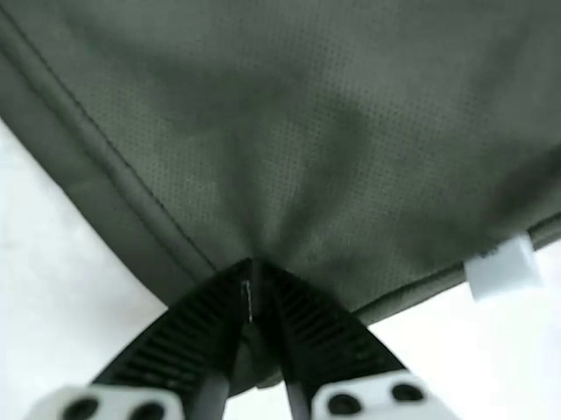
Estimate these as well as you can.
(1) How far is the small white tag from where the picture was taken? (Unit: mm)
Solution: 115
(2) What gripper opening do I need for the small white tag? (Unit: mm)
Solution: 13
